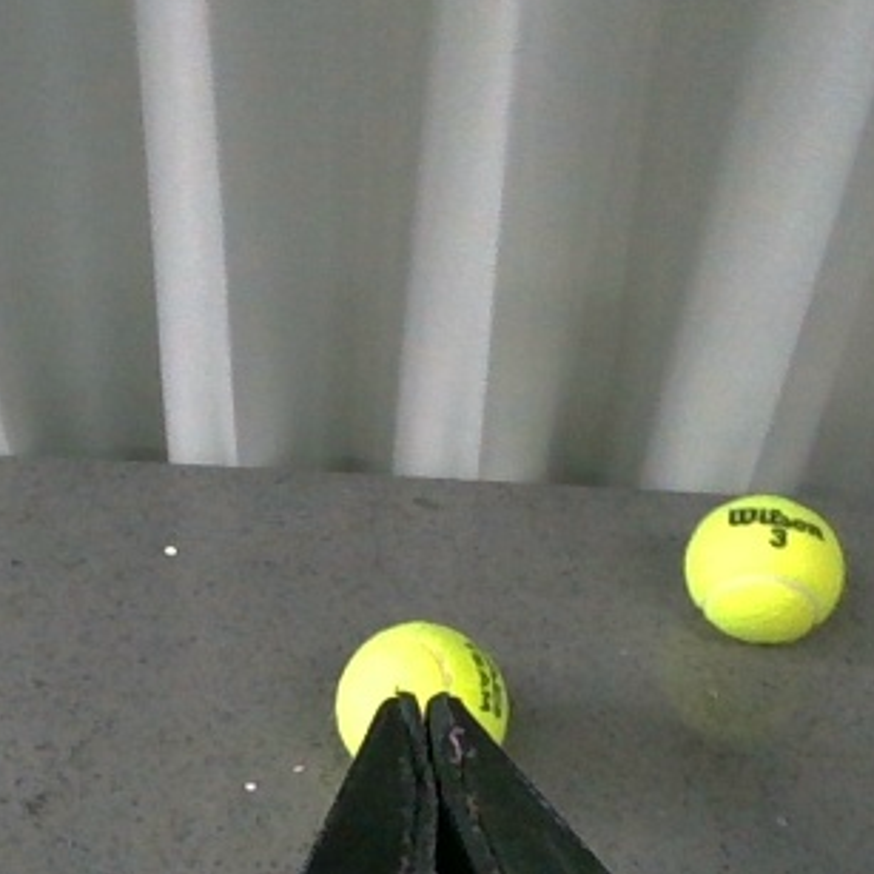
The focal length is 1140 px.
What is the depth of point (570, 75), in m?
0.515
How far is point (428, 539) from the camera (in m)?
0.605
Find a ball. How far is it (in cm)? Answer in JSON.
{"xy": [767, 567], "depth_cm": 50.6}
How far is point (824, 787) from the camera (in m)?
0.468
